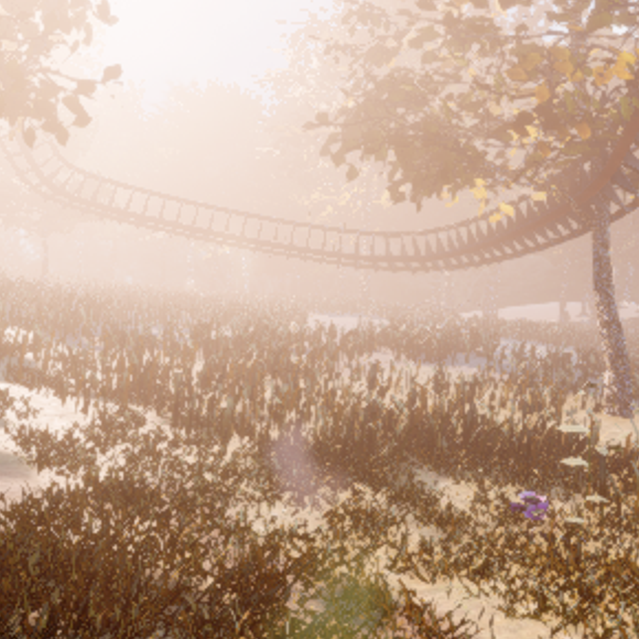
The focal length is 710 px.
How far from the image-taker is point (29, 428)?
12.5m

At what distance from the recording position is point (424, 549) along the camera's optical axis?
1004cm

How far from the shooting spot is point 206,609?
6992 millimetres

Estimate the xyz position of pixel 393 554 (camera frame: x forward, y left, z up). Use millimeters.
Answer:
(9848, -994, -3312)

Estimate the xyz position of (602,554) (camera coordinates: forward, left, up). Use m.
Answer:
(9.96, -3.86, -3.27)

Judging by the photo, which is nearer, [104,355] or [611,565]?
[611,565]

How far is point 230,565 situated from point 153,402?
908cm

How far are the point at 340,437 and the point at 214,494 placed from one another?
16.0ft

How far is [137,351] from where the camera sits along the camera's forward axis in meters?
18.9

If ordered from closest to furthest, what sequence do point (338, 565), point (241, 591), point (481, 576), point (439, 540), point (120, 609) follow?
point (120, 609), point (241, 591), point (338, 565), point (481, 576), point (439, 540)

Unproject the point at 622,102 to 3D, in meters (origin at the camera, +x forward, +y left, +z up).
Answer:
(18.48, -7.45, 5.34)

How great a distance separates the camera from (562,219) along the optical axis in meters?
25.9

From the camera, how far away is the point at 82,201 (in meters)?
34.4

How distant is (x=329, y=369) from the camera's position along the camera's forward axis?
23.4 metres

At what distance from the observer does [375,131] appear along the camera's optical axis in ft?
71.6

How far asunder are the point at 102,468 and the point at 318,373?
367 inches

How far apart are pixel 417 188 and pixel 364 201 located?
34610 mm

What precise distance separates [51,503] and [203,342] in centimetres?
1555

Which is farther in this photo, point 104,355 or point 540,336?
point 540,336

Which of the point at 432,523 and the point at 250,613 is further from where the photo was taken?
the point at 432,523

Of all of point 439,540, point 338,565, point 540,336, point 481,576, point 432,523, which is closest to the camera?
point 338,565

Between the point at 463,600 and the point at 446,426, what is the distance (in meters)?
8.50

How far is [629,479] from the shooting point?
1407 cm
